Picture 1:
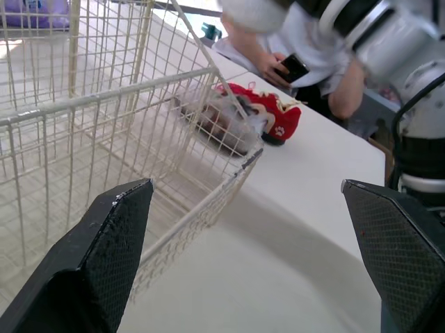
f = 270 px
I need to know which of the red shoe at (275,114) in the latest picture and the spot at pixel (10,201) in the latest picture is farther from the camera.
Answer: The red shoe at (275,114) in the latest picture is more distant.
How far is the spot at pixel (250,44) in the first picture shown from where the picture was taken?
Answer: Somewhere near 90.1 cm.
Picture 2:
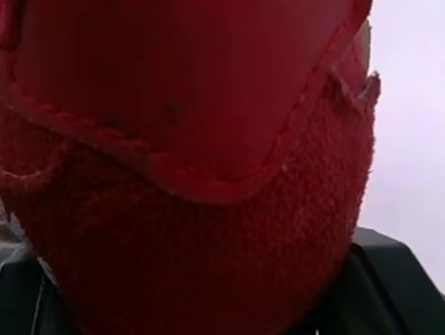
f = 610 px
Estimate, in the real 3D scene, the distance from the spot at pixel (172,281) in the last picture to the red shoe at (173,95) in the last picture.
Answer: Straight line: 2.1 cm.
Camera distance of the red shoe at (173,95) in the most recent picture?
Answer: Around 6.1 cm.
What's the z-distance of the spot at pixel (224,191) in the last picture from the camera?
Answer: Roughly 6.3 cm.
